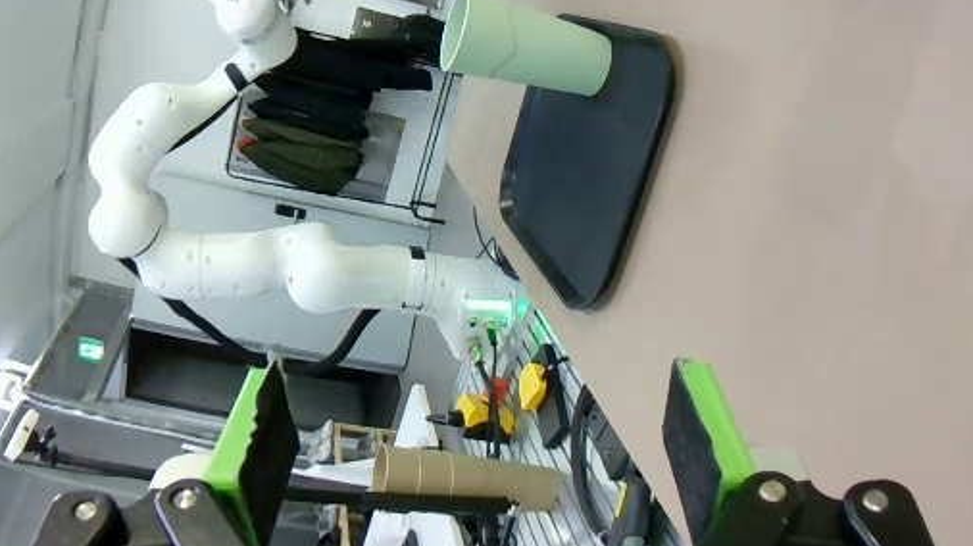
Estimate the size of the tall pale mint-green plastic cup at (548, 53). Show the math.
Real span ≈ 16.9 cm
Opposite edges: (447, 26), (608, 70)
Apparent span = √((608 − 447)² + (70 − 26)²) = 167 px
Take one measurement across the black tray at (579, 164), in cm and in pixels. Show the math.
Real span ≈ 26.5 cm
Opposite edges: (543, 274), (623, 27)
Apparent span = √((623 − 543)² + (274 − 27)²) = 260 px
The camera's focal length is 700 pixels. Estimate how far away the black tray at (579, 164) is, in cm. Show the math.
Depth = focal length × real span / apparent span = 700 × 26.5 / 260 = 71.3 cm
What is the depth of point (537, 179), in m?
0.811
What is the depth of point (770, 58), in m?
0.444
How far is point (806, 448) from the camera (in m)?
0.338
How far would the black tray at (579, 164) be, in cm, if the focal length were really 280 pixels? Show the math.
Depth = focal length × real span / apparent span = 280 × 26.5 / 260 = 28.5 cm
